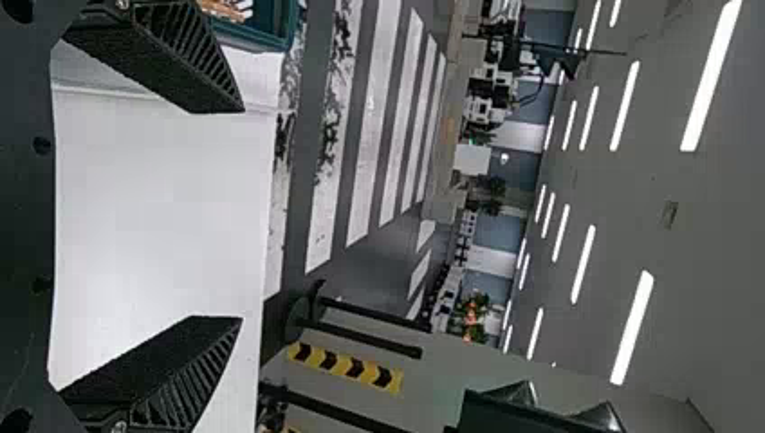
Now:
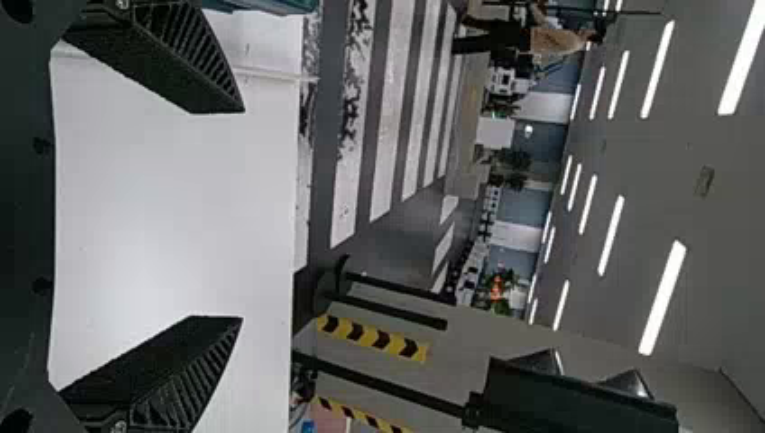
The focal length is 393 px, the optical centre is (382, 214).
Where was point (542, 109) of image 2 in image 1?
[517, 137]
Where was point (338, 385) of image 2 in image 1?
[307, 417]
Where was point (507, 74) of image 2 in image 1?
[485, 104]
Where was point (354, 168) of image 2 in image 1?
[332, 193]
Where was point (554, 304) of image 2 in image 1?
[529, 331]
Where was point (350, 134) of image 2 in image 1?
[329, 159]
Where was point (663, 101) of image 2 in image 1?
[631, 136]
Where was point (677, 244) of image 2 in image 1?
[645, 274]
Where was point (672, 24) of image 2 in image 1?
[637, 64]
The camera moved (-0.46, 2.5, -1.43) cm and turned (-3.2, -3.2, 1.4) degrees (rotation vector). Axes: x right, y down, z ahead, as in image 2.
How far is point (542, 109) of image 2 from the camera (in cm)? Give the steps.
Match in image 1: (517, 137)
Lens distortion: small
Corrected for the turn = (517, 137) rotated by (3.2, 3.2, -1.4) degrees = (542, 108)
Parallax in y = 108 − 109 = -1 px, too small to triangulate
Depth by eye ≈ 1391.0 cm
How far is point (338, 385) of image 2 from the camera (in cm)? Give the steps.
Match in image 1: (307, 417)
Lens distortion: small
Corrected for the turn = (307, 417) rotated by (3.2, 3.2, -1.4) degrees = (336, 390)
Parallax in y = 390 − 385 = 5 px, too small to triangulate
Depth by eye ≈ 279.0 cm
